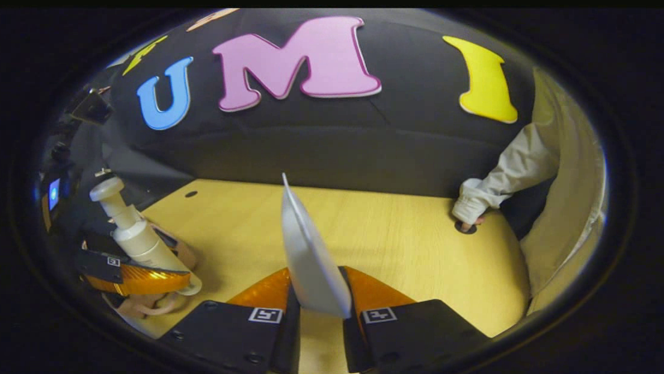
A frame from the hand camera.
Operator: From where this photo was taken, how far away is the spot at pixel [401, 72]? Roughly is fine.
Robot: The spot at pixel [401, 72] sits about 30cm away.
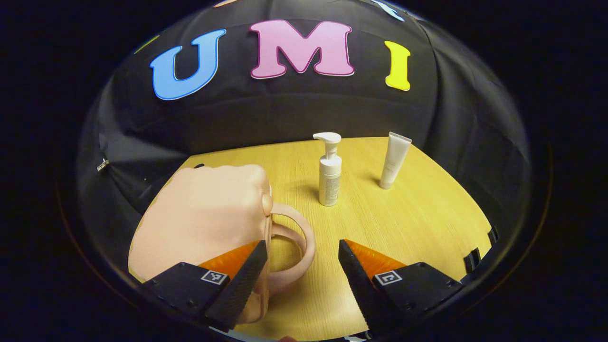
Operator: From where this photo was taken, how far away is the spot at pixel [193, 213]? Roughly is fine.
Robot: The spot at pixel [193, 213] sits about 16cm away.
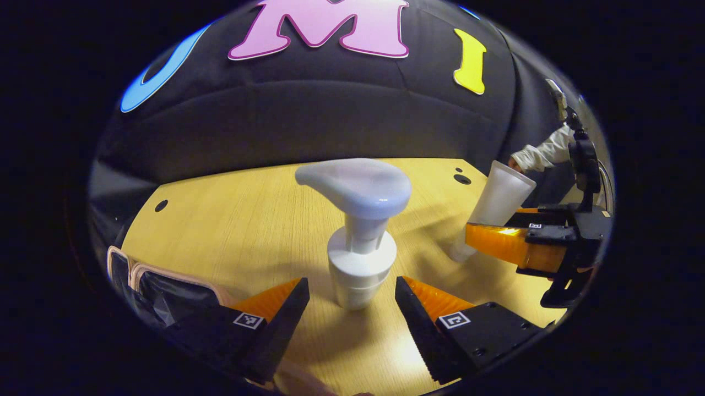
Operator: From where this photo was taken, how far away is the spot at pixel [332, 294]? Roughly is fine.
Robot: The spot at pixel [332, 294] sits about 20cm away.
